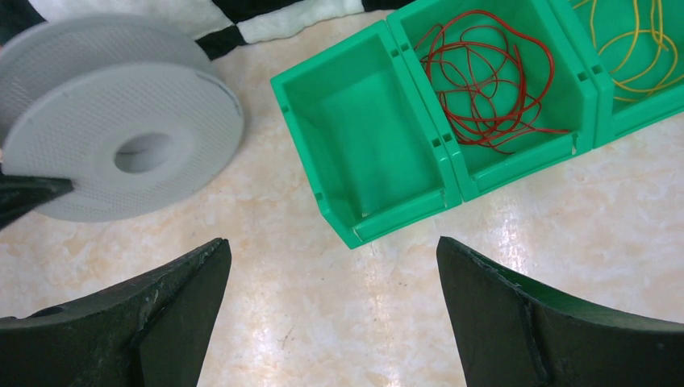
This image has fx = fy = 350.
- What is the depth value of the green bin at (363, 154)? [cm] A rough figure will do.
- 39 centimetres
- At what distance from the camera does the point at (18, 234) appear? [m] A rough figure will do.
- 0.50 metres
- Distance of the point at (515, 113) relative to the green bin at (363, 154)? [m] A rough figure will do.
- 0.16 metres
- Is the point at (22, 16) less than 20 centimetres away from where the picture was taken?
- No
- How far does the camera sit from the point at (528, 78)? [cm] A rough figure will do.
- 34 centimetres
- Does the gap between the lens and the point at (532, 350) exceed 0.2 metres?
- No
